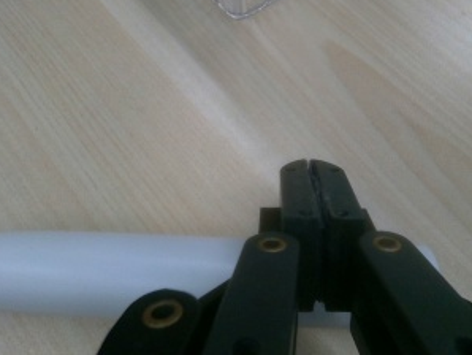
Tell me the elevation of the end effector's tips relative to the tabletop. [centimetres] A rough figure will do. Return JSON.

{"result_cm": 2}

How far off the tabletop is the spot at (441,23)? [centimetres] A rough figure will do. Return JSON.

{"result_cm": 0}

